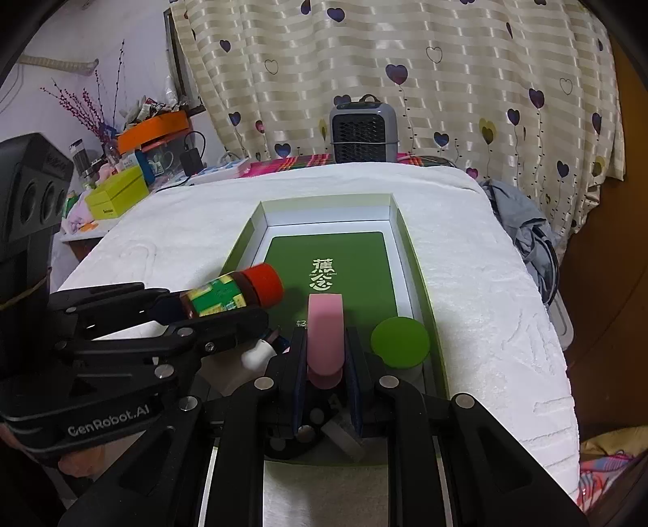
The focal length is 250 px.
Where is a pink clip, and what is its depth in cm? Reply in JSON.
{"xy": [325, 333], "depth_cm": 11.3}
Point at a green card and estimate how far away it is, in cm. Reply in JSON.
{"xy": [348, 264], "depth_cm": 22.2}
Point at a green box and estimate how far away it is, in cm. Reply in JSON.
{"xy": [420, 284], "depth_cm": 15.4}
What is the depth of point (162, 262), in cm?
27.6
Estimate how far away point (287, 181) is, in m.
0.388
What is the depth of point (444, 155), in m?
0.622
